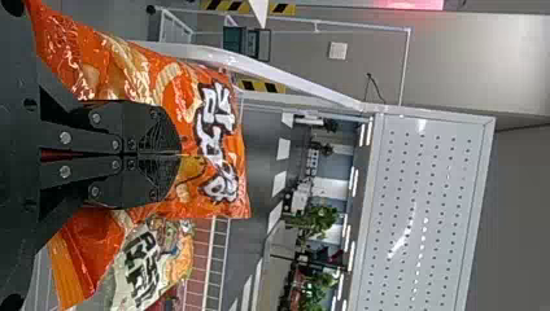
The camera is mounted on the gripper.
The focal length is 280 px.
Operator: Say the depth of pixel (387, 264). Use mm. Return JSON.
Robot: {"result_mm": 514}
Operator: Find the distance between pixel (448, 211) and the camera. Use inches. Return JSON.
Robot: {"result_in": 19.2}
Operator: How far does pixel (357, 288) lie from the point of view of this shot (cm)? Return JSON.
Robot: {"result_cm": 52.3}
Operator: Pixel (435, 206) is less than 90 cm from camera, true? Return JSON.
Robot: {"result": true}
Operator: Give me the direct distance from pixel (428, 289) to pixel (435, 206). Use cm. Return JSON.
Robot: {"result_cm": 15.6}
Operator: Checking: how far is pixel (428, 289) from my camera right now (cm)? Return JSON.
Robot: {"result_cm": 50.8}
